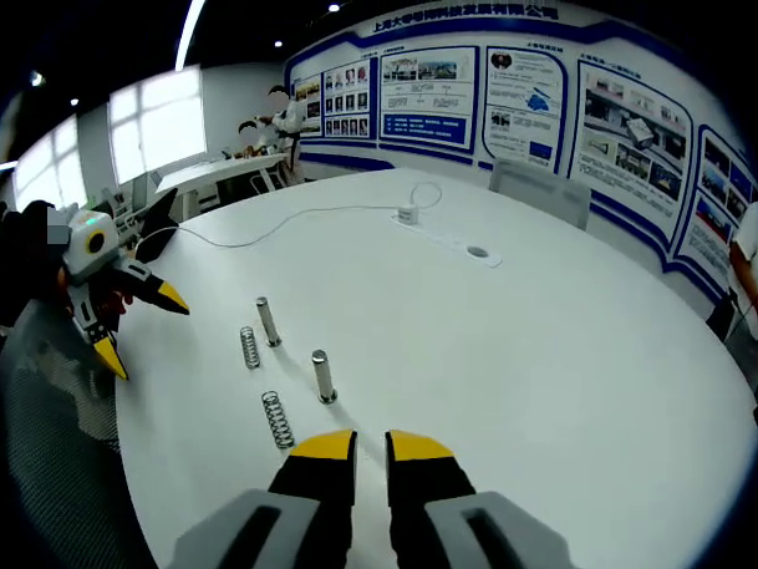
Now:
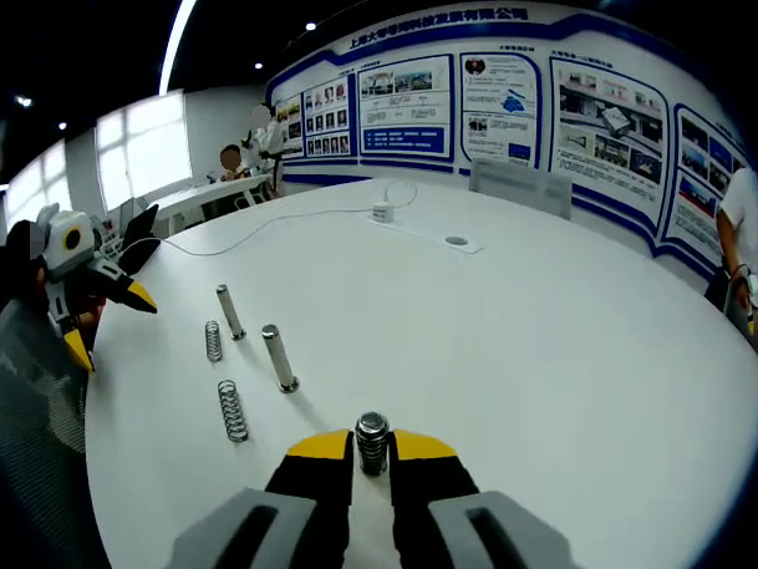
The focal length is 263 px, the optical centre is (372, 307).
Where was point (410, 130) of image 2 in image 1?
[431, 118]
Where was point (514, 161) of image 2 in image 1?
[534, 159]
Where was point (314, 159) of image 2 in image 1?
[332, 140]
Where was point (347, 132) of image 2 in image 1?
[367, 115]
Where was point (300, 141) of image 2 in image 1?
[318, 120]
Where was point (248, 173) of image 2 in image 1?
[265, 151]
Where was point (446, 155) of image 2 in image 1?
[466, 146]
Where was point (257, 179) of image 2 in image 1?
[273, 158]
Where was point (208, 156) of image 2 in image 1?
[223, 131]
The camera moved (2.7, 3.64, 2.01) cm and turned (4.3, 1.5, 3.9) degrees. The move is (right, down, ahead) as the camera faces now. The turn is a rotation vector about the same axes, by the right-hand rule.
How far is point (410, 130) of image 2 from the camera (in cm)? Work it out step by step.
Same point in image 1: (431, 118)
Lens distortion: too large to triangulate
Estimated depth ≈ 206.3 cm
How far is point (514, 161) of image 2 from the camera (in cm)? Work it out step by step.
Same point in image 1: (534, 159)
Lens distortion: too large to triangulate
Estimated depth ≈ 157.0 cm
